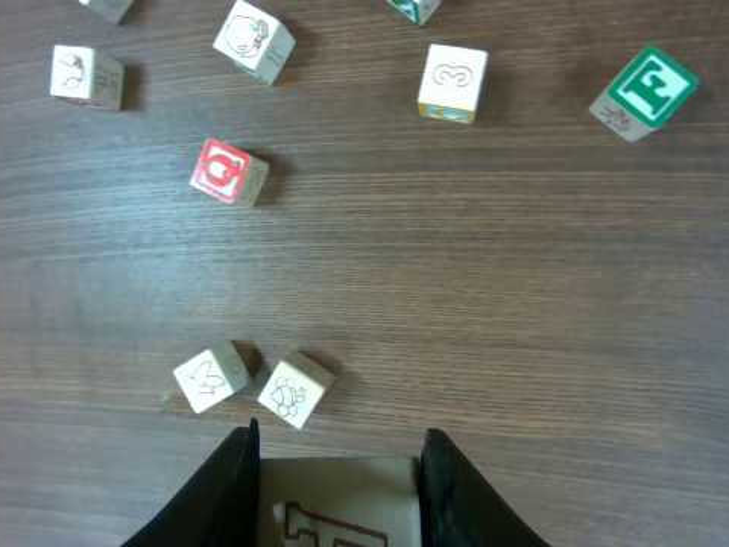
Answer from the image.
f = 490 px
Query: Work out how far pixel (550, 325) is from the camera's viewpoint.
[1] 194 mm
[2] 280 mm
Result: 2
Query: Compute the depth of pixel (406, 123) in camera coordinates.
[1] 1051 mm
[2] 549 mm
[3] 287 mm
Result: 3
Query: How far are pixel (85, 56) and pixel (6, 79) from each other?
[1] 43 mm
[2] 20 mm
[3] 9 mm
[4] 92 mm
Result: 4
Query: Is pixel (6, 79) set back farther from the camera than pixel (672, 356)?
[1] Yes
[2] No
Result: 1
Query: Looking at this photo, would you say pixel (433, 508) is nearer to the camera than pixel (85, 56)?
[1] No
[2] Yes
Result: 2
